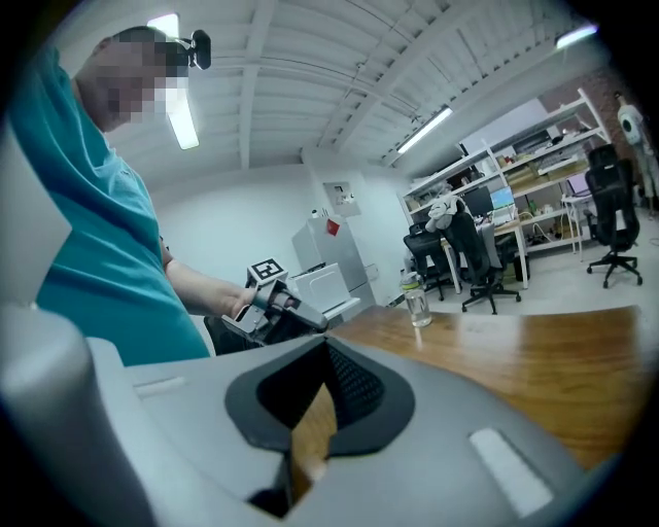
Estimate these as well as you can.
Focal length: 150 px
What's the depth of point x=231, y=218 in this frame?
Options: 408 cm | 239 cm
239 cm
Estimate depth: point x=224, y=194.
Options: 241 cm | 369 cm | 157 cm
241 cm
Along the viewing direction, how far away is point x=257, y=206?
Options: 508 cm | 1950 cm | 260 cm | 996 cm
260 cm
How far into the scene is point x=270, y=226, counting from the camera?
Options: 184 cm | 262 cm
262 cm
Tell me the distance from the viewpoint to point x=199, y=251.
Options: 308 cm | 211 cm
211 cm
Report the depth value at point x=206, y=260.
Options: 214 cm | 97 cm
214 cm
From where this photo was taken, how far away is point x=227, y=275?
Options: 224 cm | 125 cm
224 cm
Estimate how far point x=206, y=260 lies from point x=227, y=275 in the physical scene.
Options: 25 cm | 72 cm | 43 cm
43 cm
